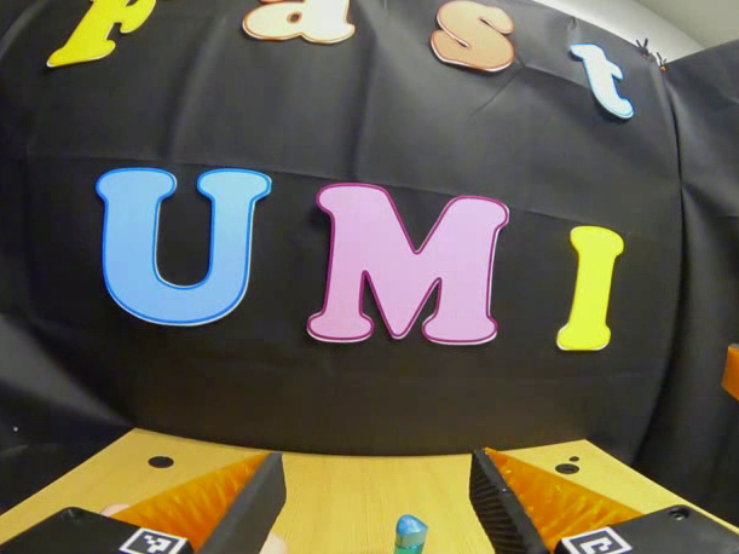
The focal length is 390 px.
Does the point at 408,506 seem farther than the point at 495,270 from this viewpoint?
No

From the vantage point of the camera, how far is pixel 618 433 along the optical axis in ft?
2.691

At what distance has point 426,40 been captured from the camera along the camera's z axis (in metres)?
0.684

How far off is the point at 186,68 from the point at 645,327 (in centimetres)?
122.8

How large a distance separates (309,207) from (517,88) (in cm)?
53.9

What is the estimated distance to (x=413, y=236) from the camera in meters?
0.696

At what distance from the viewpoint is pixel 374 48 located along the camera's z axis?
2.163 feet

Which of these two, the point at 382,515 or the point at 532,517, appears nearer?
the point at 532,517

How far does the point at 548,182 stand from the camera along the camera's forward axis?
0.738 metres

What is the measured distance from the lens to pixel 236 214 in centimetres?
63.9

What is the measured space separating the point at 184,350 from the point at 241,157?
0.413m

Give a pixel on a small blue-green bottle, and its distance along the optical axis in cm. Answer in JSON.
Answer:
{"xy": [405, 548], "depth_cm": 36.0}

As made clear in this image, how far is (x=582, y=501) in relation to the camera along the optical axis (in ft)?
0.285

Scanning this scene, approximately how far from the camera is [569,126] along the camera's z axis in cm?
74.1

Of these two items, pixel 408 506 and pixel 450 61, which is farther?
pixel 450 61

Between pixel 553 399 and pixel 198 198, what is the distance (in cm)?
86.8

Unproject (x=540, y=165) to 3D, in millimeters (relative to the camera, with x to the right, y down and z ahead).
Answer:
(353, -267, 733)

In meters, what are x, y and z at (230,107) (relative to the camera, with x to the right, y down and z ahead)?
(-0.260, -0.355, 0.630)
